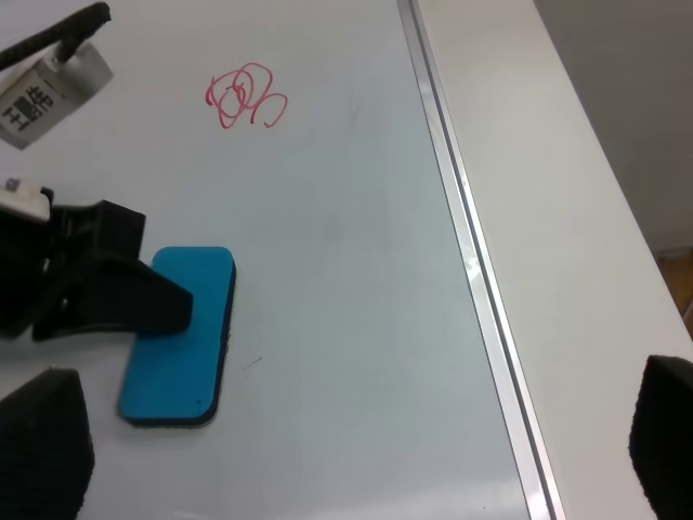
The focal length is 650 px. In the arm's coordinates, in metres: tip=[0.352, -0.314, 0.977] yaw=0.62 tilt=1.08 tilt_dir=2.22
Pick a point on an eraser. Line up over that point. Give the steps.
Eraser: at (179, 336)
Where the gripper would land: below the picture
Gap right in the picture: about -0.120 m
Gap up in the picture: about 0.171 m
Picture right, in the arm's axes = (cos(yaw), sin(yaw)) = (cos(0.62), sin(0.62)) = (0.814, 0.581)
Picture up, in the arm's axes = (-sin(yaw), cos(yaw)) = (-0.581, 0.814)
Move = gap right * picture right + gap up * picture up = -0.120 * (0.814, 0.581) + 0.171 * (-0.581, 0.814) = (-0.197, 0.069) m
New position = tip + move = (0.352, -0.314) + (-0.197, 0.069) = (0.155, -0.245) m
Distance to move = sqrt((-0.197)^2 + 0.069^2) = 0.209 m
Lined up before the move (within 0.02 m)? 0.209 >= 0.02, so no
